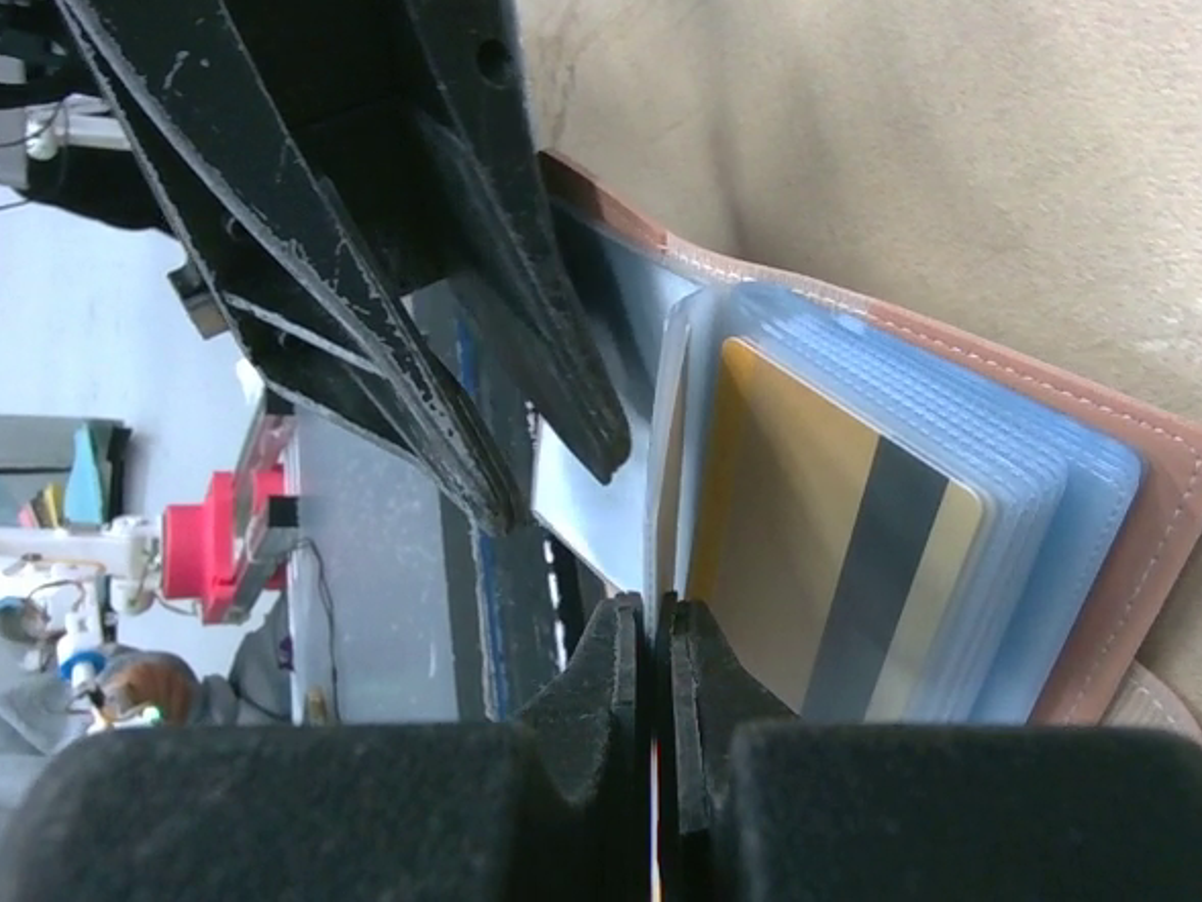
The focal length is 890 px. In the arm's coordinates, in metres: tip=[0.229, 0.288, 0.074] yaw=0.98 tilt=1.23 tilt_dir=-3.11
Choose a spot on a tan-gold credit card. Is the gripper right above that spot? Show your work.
Tan-gold credit card: pixel (835, 525)
Where the gripper would land: (760, 632)
Gap right in the picture ~ 0.022 m
Gap up in the picture ~ 0.019 m
Picture right, in the arm's axes = (cos(yaw), sin(yaw)) = (cos(0.98), sin(0.98)) = (0.557, 0.830)
Picture up, in the arm's axes = (-sin(yaw), cos(yaw)) = (-0.830, 0.557)
Move = gap right * picture right + gap up * picture up = 0.022 * (0.557, 0.830) + 0.019 * (-0.830, 0.557) = (-0.004, 0.029) m
Goal = tip + move = (0.229, 0.288) + (-0.004, 0.029) = (0.225, 0.317) m
Length of the move = sqrt((-0.004)**2 + 0.029**2) = 0.029 m
Lined up (within 0.02 m)? 0.029 >= 0.02, so no
